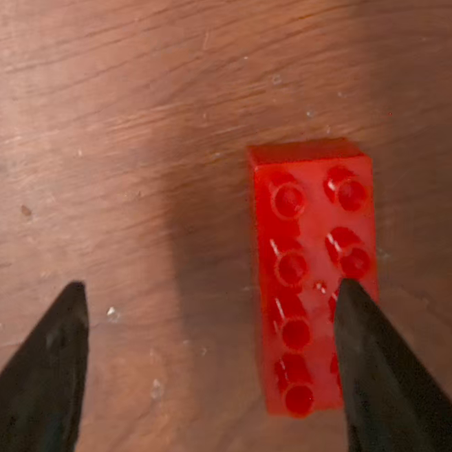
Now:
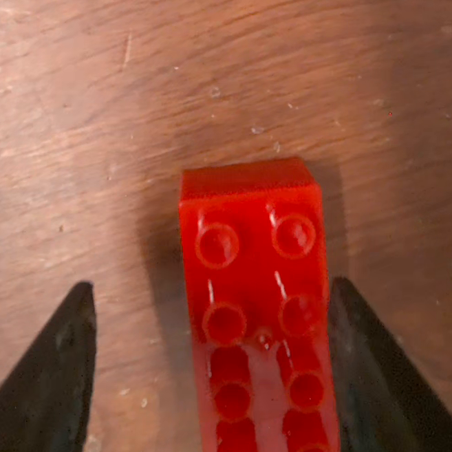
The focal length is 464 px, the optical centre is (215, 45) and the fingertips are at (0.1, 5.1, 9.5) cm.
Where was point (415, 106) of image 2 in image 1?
[443, 99]
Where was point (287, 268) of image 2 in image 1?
[344, 225]
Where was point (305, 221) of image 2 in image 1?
[360, 185]
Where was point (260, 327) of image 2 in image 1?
[319, 274]
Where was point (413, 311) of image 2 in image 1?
[437, 276]
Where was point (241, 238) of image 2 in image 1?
[307, 197]
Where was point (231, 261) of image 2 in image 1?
[300, 215]
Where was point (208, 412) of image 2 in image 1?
[271, 350]
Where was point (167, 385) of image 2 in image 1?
[223, 336]
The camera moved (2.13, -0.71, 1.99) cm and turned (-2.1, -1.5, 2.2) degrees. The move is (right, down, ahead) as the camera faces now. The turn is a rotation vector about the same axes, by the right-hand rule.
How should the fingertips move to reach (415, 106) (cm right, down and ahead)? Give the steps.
Same point in image 1: (443, 99)
Lens distortion: small
Corrected for the turn = (443, 99) rotated by (2.1, 1.5, -2.2) degrees = (459, 73)
Disparity in x = 459 - 415 = 44 px
Pixels from centre = 459 - 215 = 244 px
Depth = (focal length * move right - pixels from centre * move ahead) / disparity = (464 * 2.13 - 244 * 1.99) / 44 = (988.32 - 485.56) / 44 = 502.76 / 44 = 11.4 cm
Right of the camera = (x - centre x) * depth / focal length = (415 - 215) * 11.4 / 464 = 4.9 cm
Down from the camera = (y - centre y) * depth / focal length = (106 - 45) * 11.4 / 464 = 1.5 cm
From the fingertips = (right, down, depth) - fingertips = (4.9, 1.5, 11.4) - (0.1, 5.1, 9.5) = (4.8, -3.6, 1.9) cm
Between the fingers? no
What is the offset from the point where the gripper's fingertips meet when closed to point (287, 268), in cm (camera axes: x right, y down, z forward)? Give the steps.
Same point in image 1: (344, 225)
Lens distortion: small
Corrected for the turn = (344, 225) rotated by (2.1, 1.5, -2.2) degrees = (362, 202)
Disparity in x = 362 - 287 = 75 px
Pixels from centre = 362 - 215 = 147 px
Depth = (focal length * move right - pixels from centre * move ahead) / disparity = (464 * 2.13 - 147 * 1.99) / 75 = (988.32 - 292.53) / 75 = 695.79 / 75 = 9.3 cm
Right of the camera ~ 1.4 cm
Down from the camera ~ 4.2 cm
From the fingertips = (right, down, depth) - fingertips = (1.4, 4.2, 9.3) - (0.1, 5.1, 9.5) = (1.3, -0.9, -0.2) cm
Between the fingers? yes
